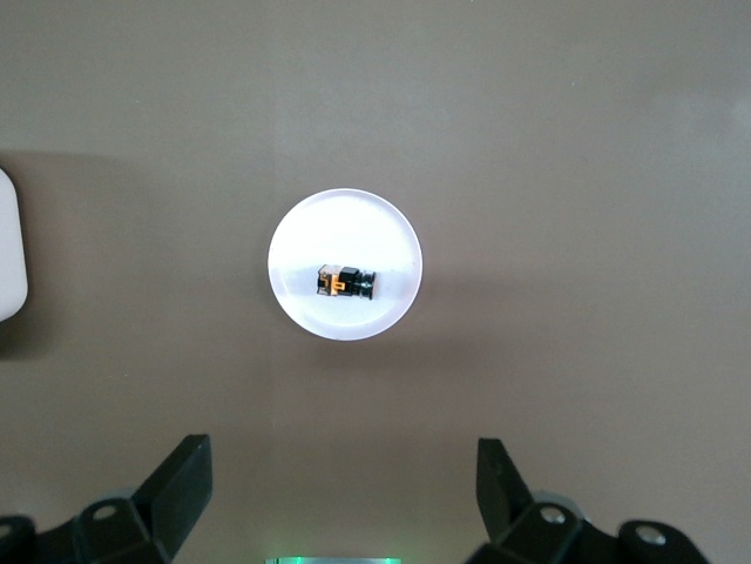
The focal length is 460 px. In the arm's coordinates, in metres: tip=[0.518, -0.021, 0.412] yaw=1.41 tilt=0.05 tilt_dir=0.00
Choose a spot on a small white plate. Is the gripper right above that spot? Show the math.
Small white plate: pixel (352, 229)
Going straight down, the gripper lands at: (363, 282)
Gap right in the picture: about -0.012 m
Gap up in the picture: about 0.060 m
Picture right, in the arm's axes = (cos(yaw), sin(yaw)) = (cos(1.41), sin(1.41)) = (0.160, 0.987)
Picture up, in the arm's axes = (-sin(yaw), cos(yaw)) = (-0.987, 0.160)
Move = gap right * picture right + gap up * picture up = -0.012 * (0.160, 0.987) + 0.060 * (-0.987, 0.160) = (-0.061, -0.002) m
New position = tip + move = (0.518, -0.021) + (-0.061, -0.002) = (0.457, -0.023) m
Distance to move = sqrt((-0.061)^2 + (-0.002)^2) = 0.061 m
Lined up (within 0.02 m)? 0.061 >= 0.02, so no
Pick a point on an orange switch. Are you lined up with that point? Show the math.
Orange switch: pixel (344, 282)
Going straight down, the gripper lands at: (363, 282)
Gap right in the picture: about -0.021 m
Gap up in the picture: about 0.001 m
Picture right, in the arm's axes = (cos(yaw), sin(yaw)) = (cos(1.41), sin(1.41)) = (0.160, 0.987)
Picture up, in the arm's axes = (-sin(yaw), cos(yaw)) = (-0.987, 0.160)
Move = gap right * picture right + gap up * picture up = -0.021 * (0.160, 0.987) + 0.001 * (-0.987, 0.160) = (-0.004, -0.021) m
New position = tip + move = (0.518, -0.021) + (-0.004, -0.021) = (0.514, -0.042) m
Distance to move = sqrt((-0.004)^2 + (-0.021)^2) = 0.021 m
Lined up (within 0.02 m)? 0.021 >= 0.02, so no
